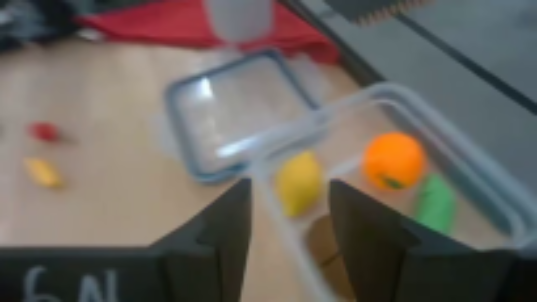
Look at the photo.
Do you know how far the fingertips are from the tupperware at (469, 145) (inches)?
7.5
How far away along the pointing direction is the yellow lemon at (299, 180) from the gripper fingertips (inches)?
4.9
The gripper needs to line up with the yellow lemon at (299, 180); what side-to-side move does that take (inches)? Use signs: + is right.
0.7
